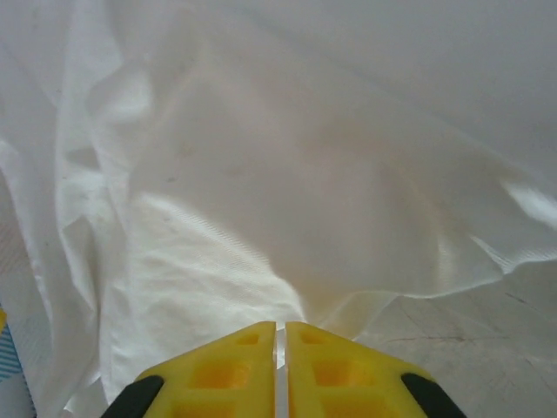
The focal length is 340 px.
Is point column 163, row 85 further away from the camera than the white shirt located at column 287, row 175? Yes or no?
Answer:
yes
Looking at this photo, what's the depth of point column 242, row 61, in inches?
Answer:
about 5.6 inches
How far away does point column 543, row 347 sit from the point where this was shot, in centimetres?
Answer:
about 9.9 centimetres
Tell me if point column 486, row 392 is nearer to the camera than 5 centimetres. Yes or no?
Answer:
no
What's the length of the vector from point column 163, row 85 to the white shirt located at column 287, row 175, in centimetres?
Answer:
about 8.7 centimetres
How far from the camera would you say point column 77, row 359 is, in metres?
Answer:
about 0.351 metres
